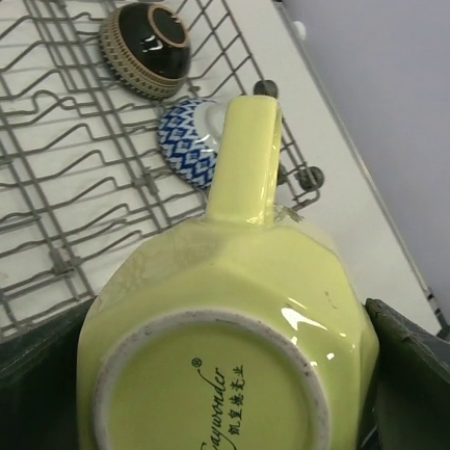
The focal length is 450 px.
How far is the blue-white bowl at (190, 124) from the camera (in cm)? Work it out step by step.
True size ≈ 9.3 cm
Opposite edges: (181, 177), (196, 98)
Size in pixels = sqrt((196 - 181)^2 + (177 - 98)^2) = 80 px
Depth = focal length * true size / size in pixels = 450 * 9.3 / 80 = 52.3 cm
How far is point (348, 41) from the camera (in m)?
0.781
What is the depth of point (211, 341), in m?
0.083
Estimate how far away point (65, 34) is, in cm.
49.4
